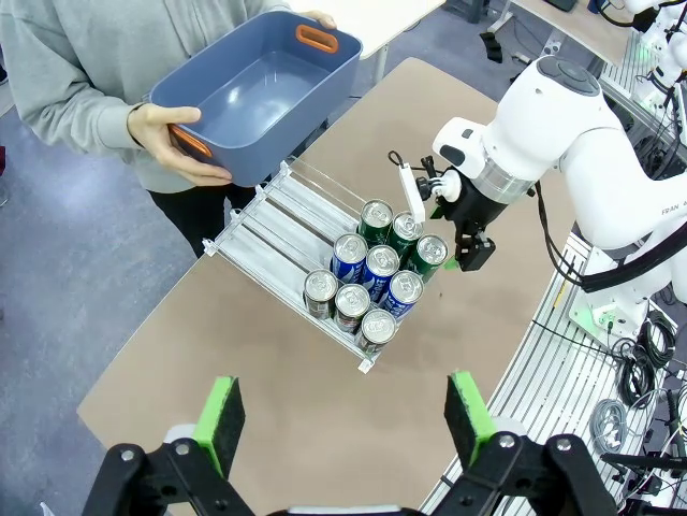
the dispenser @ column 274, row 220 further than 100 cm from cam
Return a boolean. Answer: False
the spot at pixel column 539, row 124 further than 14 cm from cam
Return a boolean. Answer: True
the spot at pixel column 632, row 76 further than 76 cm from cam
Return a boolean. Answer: True
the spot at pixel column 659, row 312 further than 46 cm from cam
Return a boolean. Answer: True
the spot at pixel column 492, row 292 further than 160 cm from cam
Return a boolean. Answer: False
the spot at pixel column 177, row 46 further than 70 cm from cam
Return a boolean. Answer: False
